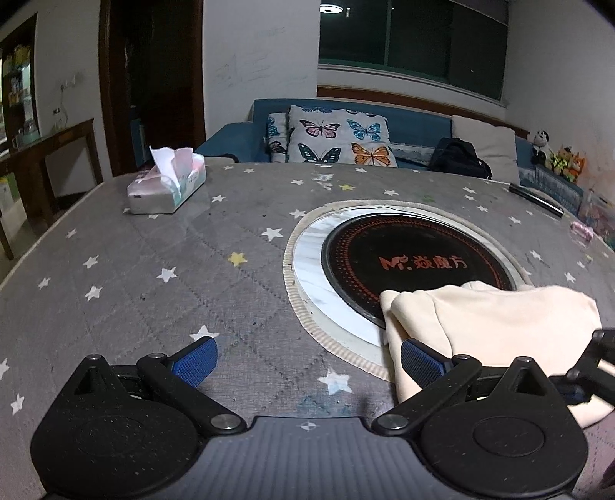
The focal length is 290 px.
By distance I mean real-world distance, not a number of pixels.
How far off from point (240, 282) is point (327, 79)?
2.314 meters

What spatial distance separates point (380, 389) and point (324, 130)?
59.37 inches

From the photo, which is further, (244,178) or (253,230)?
(244,178)

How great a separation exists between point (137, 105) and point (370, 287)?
320.2 cm

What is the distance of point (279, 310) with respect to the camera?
0.792 feet

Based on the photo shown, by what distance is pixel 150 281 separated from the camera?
0.859 ft

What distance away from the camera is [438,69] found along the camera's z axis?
2.093 metres

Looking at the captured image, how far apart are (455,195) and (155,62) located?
8.632 feet

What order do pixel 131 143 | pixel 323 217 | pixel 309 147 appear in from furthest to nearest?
pixel 131 143, pixel 309 147, pixel 323 217

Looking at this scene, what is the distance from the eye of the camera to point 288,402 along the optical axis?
0.176m

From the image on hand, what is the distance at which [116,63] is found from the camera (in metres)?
1.393

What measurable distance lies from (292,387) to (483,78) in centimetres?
337.3

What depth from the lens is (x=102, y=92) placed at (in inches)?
56.11

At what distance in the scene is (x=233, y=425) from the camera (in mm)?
59

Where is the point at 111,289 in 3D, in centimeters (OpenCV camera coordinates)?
(-20.9, 1.9, 24.8)

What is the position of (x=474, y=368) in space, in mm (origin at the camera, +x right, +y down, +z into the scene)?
(58, 34, 85)

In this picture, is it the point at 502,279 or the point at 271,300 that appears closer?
the point at 271,300

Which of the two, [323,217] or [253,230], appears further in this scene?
[323,217]

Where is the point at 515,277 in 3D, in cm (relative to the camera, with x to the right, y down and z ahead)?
(26.2, 0.9, 29.9)

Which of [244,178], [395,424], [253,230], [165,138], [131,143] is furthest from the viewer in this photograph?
[165,138]

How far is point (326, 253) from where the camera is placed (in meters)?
0.319

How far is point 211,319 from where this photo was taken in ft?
0.750

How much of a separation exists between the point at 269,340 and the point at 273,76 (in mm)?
1937
